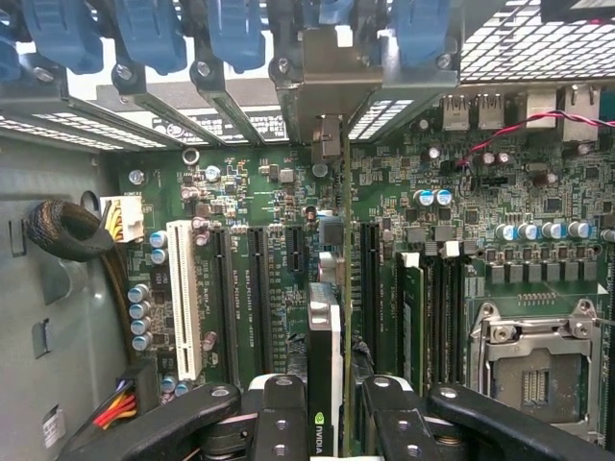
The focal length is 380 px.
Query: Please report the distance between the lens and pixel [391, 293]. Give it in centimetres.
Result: 21.3 centimetres or so.
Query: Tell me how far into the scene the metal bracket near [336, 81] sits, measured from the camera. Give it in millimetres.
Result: Its depth is about 96 millimetres.
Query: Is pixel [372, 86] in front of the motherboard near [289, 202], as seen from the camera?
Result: yes
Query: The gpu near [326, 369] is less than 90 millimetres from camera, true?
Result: no
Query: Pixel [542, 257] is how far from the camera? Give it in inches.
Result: Somewhere near 8.3 inches.
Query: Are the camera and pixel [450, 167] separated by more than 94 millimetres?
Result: yes
